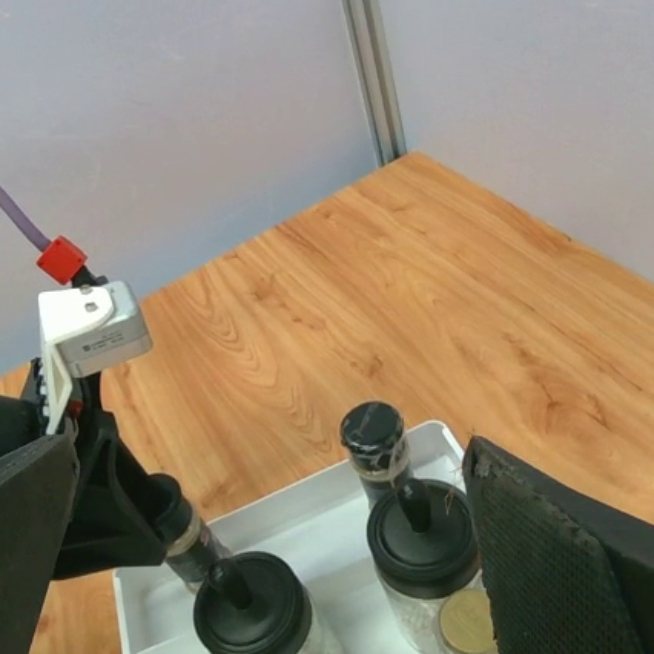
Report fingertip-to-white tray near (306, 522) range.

About 37.7 cm.

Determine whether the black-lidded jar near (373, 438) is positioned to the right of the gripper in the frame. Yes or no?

Yes.

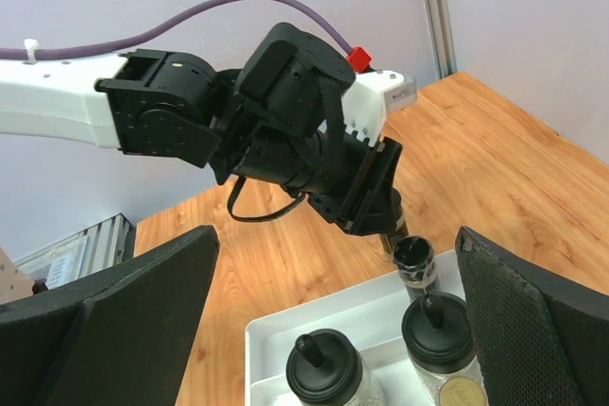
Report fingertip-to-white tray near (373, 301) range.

About 36.8 cm.

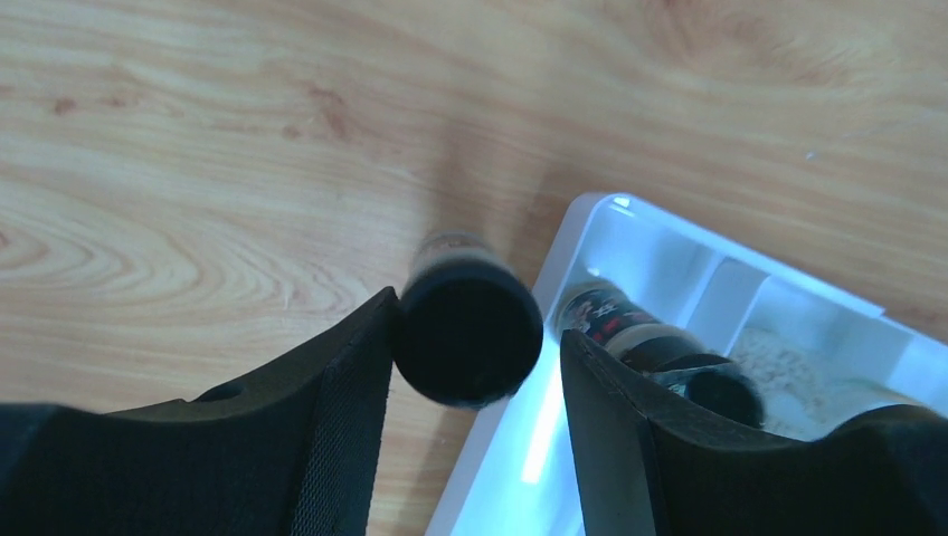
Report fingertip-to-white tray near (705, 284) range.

About 14.2 cm.

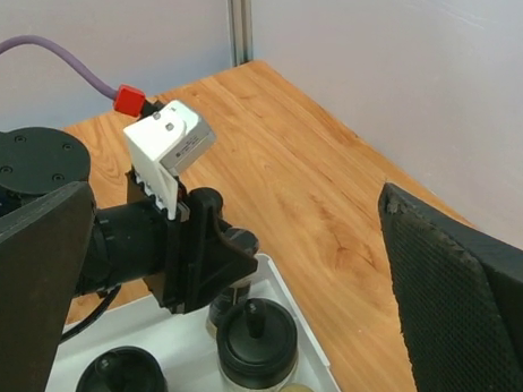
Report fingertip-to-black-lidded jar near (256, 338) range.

About 25.2 cm.

